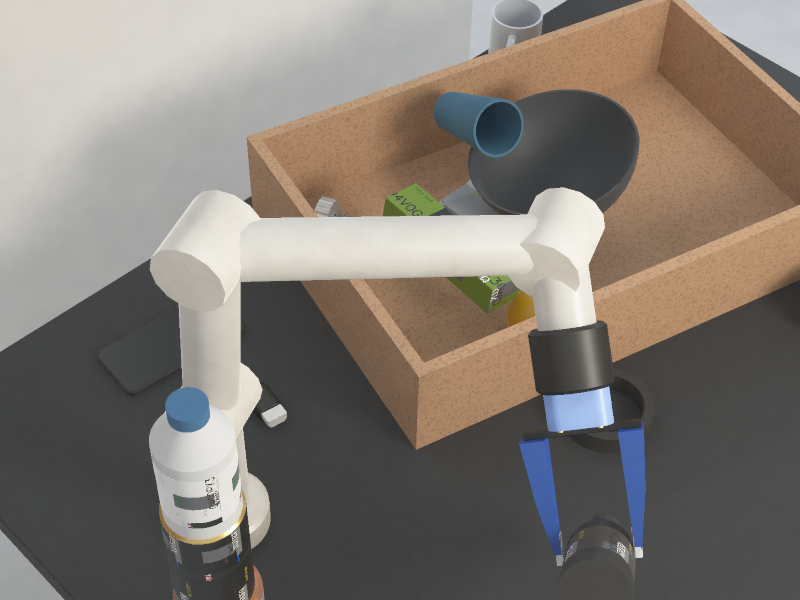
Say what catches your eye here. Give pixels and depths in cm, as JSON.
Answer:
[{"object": "bowl", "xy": [561, 152], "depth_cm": 172.4}, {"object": "bottle", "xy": [196, 466], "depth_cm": 100.3}]

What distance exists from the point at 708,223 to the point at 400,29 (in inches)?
28.79

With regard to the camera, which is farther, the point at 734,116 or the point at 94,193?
the point at 94,193

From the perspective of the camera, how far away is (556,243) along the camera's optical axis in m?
1.171

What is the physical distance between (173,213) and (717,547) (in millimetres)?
1014

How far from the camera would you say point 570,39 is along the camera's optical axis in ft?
5.856

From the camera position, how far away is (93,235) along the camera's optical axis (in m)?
2.011

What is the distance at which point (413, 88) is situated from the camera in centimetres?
170.4

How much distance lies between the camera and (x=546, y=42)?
1766 mm

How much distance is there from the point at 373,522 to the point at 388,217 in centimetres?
39.4

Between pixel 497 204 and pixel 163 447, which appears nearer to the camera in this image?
pixel 163 447

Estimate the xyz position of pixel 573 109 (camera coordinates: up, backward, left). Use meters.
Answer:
(0.226, -1.705, -0.206)

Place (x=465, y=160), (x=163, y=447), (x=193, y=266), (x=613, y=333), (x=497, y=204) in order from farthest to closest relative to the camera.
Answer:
(x=465, y=160), (x=497, y=204), (x=613, y=333), (x=193, y=266), (x=163, y=447)

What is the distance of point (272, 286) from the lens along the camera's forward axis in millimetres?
1649

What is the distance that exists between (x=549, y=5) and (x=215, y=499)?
7.084 feet

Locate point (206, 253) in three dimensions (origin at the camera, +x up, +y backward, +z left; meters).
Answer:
(0.035, -1.095, 0.147)

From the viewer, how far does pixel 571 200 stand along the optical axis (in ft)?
3.953

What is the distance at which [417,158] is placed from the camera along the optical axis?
1792 mm
